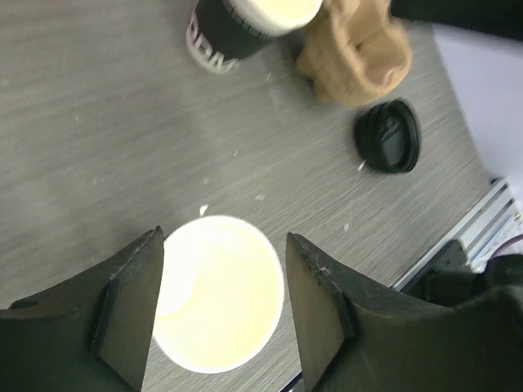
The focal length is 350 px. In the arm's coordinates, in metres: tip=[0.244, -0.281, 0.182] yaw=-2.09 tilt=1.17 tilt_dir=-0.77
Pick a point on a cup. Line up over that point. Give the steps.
Cup: pixel (235, 26)
Going straight down, the gripper lands at: (178, 249)
Error right in the image ≈ 0.052 m
Error up in the image ≈ 0.179 m
Image right, in the arm's axes = (cos(yaw), sin(yaw)) = (cos(-2.09), sin(-2.09)) = (-0.496, -0.868)
Image up, in the arm's axes = (-sin(yaw), cos(yaw)) = (0.868, -0.496)
Move = error right × image right + error up × image up = 0.052 × (-0.496, -0.868) + 0.179 × (0.868, -0.496) = (0.130, -0.134) m
Target = tip + move = (0.244, -0.281) + (0.130, -0.134) = (0.374, -0.415) m
Distance to move = √(0.130² + (-0.134)²) = 0.187 m
Lined up to begin with (within 0.02 m)? 0.187 ≥ 0.02, so no
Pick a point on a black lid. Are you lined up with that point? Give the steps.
Black lid: pixel (386, 131)
Going straight down, the gripper lands at: (178, 249)
Error right in the image ≈ 0.295 m
Error up in the image ≈ 0.162 m
Image right, in the arm's axes = (cos(yaw), sin(yaw)) = (cos(-2.09), sin(-2.09)) = (-0.496, -0.868)
Image up, in the arm's axes = (-sin(yaw), cos(yaw)) = (0.868, -0.496)
Move = error right × image right + error up × image up = 0.295 × (-0.496, -0.868) + 0.162 × (0.868, -0.496) = (-0.006, -0.336) m
Target = tip + move = (0.244, -0.281) + (-0.006, -0.336) = (0.238, -0.617) m
Distance to move = √((-0.006)² + (-0.336)²) = 0.336 m
Lined up (within 0.02 m)? 0.336 ≥ 0.02, so no
